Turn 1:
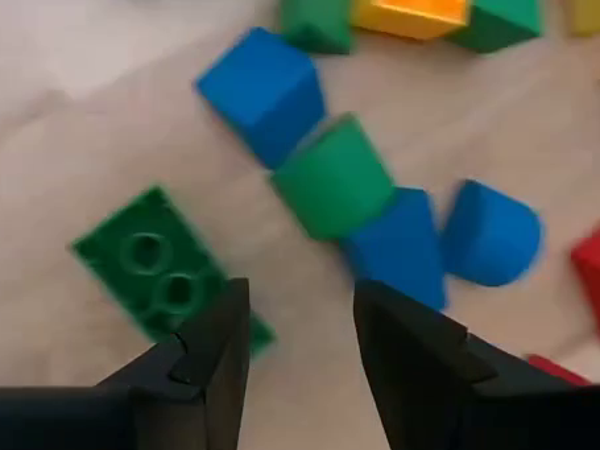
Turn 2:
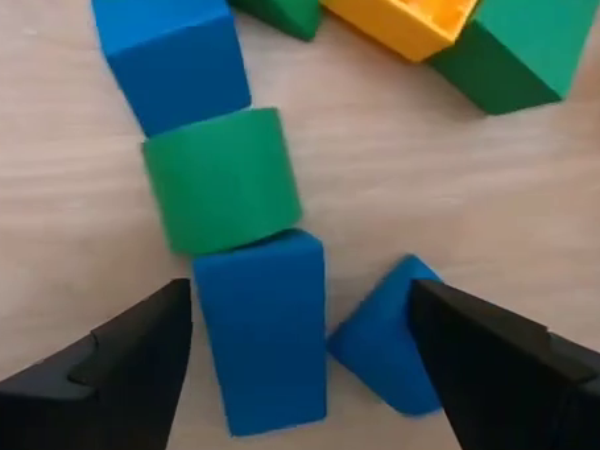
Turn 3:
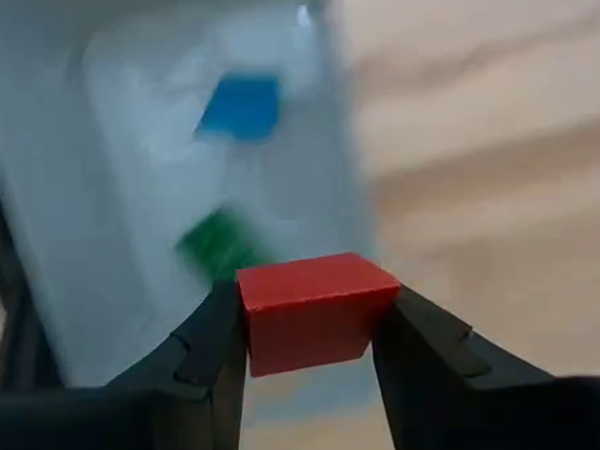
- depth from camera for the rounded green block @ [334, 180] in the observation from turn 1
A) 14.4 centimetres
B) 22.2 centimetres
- A) 14.4 centimetres
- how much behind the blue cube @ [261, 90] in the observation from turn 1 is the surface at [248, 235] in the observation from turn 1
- 2.3 centimetres
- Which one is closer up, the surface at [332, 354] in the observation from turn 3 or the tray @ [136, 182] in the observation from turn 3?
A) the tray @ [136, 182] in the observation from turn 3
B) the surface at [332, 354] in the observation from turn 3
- B) the surface at [332, 354] in the observation from turn 3
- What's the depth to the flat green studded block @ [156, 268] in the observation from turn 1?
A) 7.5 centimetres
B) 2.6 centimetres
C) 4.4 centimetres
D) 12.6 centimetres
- D) 12.6 centimetres
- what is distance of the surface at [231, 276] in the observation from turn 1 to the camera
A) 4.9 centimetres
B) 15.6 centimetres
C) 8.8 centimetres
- B) 15.6 centimetres
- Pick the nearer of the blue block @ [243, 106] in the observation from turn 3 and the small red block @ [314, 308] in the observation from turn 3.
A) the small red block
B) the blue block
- A) the small red block
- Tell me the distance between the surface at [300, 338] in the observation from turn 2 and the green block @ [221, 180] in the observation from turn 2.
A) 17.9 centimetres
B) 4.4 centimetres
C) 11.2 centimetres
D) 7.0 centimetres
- B) 4.4 centimetres
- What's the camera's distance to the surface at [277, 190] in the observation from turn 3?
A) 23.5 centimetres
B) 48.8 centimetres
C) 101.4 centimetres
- A) 23.5 centimetres
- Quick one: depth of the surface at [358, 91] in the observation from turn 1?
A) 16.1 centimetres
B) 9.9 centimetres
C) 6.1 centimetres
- A) 16.1 centimetres
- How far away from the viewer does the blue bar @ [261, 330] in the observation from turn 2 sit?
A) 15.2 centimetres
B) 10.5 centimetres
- B) 10.5 centimetres
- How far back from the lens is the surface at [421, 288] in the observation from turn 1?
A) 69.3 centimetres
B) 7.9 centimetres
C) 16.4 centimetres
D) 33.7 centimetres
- C) 16.4 centimetres
